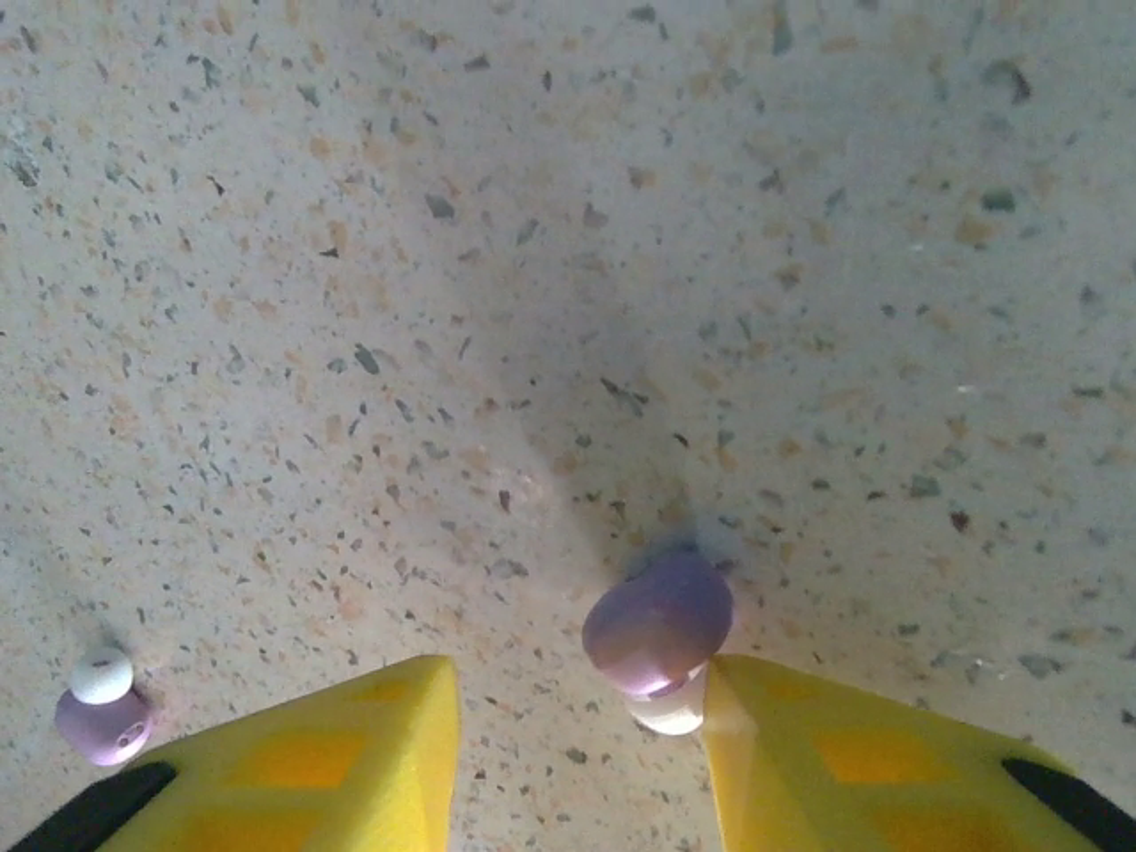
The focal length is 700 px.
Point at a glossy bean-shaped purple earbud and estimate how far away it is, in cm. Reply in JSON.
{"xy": [657, 618], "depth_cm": 9.1}
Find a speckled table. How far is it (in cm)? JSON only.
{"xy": [533, 213], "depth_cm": 8.6}
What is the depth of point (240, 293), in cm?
10.9
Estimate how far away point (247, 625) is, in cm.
14.0
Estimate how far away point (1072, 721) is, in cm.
8.3
